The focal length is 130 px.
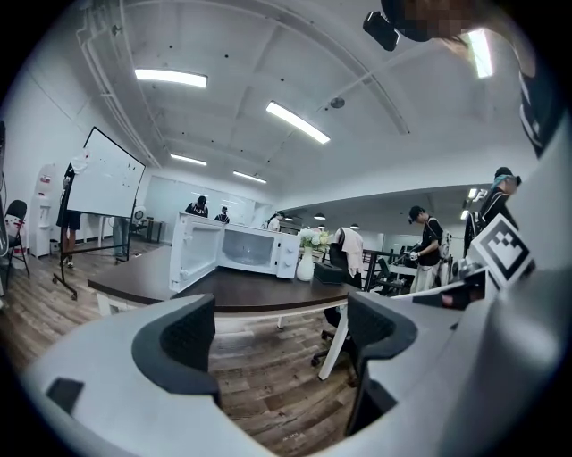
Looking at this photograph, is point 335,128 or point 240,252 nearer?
point 240,252

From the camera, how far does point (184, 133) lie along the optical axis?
10.990 ft

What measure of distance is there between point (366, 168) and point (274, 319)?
3.50m

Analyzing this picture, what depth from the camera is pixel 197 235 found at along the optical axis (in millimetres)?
434

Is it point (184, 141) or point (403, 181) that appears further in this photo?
point (184, 141)

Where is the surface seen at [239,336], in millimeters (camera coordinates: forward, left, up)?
(1038, 440, -1020)

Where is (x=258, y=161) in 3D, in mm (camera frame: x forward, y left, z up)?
(5082, 1092, 2744)

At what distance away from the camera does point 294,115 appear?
1.73m

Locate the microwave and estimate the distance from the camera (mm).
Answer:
(237, 251), 732 mm

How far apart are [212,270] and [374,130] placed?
3.89m

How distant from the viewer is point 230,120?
2.96 m

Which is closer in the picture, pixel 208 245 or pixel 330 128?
pixel 208 245

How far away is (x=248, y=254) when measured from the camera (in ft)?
2.44

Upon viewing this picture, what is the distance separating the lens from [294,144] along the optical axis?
12.446 feet

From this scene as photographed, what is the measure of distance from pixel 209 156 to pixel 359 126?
5250 millimetres

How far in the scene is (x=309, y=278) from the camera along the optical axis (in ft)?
2.51

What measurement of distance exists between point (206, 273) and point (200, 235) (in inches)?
7.69

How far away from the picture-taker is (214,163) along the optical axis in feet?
15.65
